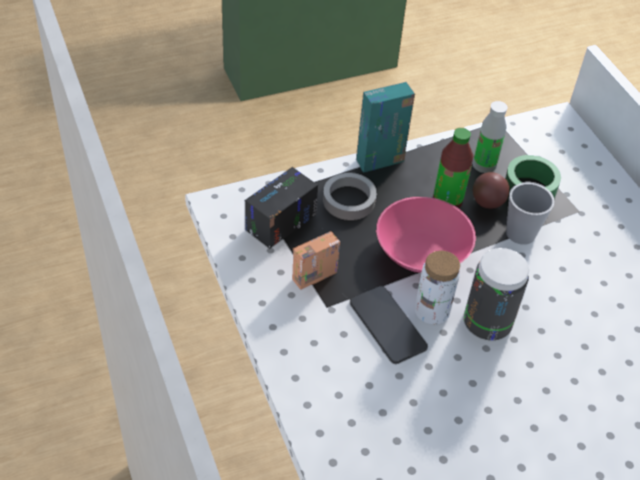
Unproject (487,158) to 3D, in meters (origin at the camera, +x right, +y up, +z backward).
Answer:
(0.319, 0.155, -1.831)

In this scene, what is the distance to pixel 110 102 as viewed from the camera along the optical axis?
10.935ft

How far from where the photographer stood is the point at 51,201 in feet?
9.89

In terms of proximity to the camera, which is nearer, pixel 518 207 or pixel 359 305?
pixel 359 305

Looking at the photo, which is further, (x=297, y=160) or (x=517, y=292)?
(x=297, y=160)

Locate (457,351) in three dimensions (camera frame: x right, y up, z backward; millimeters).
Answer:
(226, -183, -1581)

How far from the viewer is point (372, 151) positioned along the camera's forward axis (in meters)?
1.81

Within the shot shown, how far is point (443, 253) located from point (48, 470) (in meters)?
1.35

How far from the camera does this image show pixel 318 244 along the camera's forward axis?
1609mm

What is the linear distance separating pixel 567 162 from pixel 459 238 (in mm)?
330

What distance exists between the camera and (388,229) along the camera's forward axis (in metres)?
1.72

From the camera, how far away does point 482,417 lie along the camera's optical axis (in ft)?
4.92

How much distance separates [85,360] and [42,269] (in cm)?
36.0

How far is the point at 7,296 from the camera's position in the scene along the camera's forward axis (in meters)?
2.76

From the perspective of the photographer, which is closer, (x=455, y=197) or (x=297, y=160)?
(x=455, y=197)

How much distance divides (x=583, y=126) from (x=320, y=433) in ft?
2.96

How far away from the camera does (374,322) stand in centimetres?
160.1

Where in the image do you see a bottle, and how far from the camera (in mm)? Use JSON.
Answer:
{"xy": [491, 138], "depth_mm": 1793}
